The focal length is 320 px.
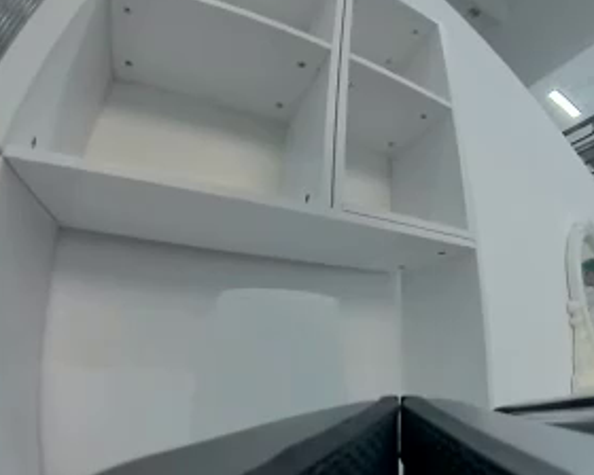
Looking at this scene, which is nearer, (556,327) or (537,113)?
(556,327)

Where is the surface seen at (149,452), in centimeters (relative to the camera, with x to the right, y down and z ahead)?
(-26.1, 34.5, 47.9)

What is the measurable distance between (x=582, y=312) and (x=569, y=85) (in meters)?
5.354

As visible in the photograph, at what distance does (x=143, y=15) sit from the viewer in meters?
0.482

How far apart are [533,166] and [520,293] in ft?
2.208

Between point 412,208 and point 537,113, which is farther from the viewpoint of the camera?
point 537,113

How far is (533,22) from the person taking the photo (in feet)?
11.693

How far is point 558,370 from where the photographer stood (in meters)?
0.842

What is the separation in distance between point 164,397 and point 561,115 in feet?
22.831

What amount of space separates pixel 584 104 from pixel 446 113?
634.8cm

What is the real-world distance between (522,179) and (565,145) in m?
0.814

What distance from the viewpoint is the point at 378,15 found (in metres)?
0.704

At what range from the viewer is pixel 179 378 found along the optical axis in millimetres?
533

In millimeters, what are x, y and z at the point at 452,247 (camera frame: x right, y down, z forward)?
(267, 17, 507)

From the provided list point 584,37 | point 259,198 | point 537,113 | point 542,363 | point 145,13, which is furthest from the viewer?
point 584,37

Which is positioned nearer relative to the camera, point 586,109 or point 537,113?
point 537,113

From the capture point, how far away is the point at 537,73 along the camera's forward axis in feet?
12.450

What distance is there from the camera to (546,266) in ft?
3.177

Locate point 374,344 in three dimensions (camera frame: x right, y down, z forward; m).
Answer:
(0.159, 0.234, 0.658)

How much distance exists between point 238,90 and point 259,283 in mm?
390

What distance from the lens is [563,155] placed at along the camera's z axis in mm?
1356

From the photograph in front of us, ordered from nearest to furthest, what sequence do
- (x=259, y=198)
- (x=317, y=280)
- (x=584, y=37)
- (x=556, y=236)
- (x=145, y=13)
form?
(x=259, y=198)
(x=145, y=13)
(x=317, y=280)
(x=556, y=236)
(x=584, y=37)

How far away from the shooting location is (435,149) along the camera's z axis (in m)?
0.630
